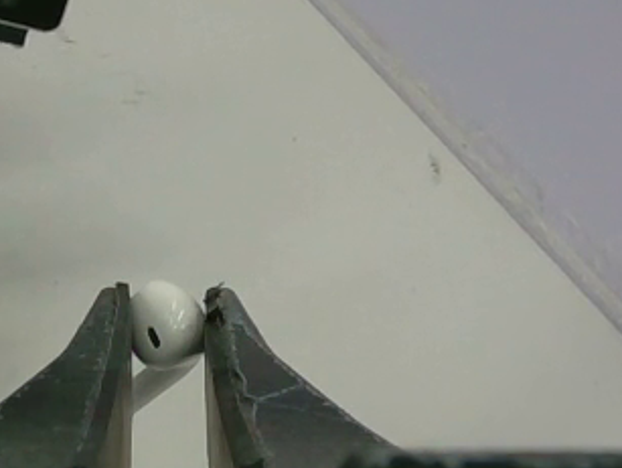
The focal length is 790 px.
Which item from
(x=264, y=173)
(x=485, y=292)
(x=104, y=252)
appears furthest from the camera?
(x=485, y=292)

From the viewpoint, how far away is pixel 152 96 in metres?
0.503

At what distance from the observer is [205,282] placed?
42.5 cm

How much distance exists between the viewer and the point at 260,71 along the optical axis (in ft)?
1.915

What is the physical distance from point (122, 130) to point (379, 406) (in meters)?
0.217

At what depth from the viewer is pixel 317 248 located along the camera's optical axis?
490 millimetres

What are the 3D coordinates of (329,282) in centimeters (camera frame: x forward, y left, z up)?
(47.6, -0.9, -2.8)

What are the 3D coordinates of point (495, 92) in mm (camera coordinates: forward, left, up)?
(621, -136, 107)

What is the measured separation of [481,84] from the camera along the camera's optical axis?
0.626 metres

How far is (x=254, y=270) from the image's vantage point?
0.449 m

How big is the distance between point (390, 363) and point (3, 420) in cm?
38.8

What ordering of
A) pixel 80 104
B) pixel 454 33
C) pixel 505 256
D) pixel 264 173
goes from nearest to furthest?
pixel 80 104, pixel 264 173, pixel 505 256, pixel 454 33

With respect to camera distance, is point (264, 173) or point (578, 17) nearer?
point (264, 173)

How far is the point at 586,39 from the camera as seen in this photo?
1.873ft

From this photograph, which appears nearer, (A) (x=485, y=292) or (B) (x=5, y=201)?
(B) (x=5, y=201)

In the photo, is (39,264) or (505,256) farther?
(505,256)

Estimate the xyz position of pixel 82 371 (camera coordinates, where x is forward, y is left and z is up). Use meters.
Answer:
(0.097, 0.029, -0.017)

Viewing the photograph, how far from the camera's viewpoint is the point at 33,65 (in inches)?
18.23

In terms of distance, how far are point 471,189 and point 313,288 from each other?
21.0cm

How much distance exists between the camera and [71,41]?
496 millimetres

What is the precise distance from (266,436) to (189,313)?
0.062 m

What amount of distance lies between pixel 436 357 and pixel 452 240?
0.367ft

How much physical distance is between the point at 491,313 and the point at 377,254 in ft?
0.281
